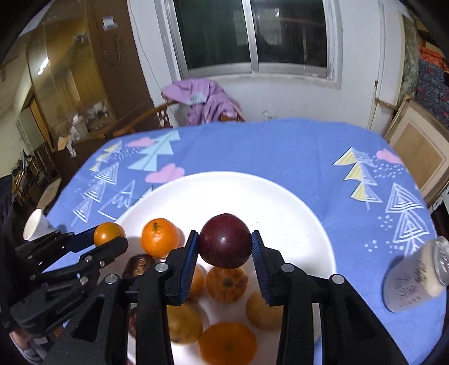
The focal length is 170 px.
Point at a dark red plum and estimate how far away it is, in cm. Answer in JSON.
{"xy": [225, 241], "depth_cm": 11.2}
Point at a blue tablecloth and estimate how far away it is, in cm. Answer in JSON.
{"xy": [281, 152], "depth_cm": 29.7}
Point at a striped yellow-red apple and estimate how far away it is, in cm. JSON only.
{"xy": [227, 284], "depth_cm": 13.5}
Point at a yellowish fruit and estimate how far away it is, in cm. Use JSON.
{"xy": [184, 323], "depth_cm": 10.3}
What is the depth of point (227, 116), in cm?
65.2
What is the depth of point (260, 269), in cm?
8.5
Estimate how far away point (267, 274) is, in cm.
7.4
